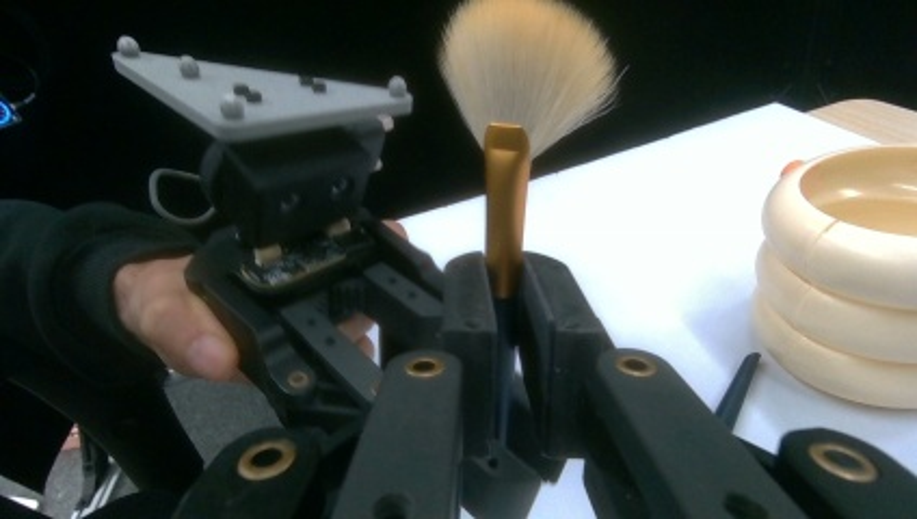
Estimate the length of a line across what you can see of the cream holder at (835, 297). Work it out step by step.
True size ~ 12.0 cm
Edges: (835, 154), (835, 394)
Size in pixels = 394 - 154 = 240 px
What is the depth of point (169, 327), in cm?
15.8
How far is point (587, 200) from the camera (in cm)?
43.9
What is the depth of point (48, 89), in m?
0.840
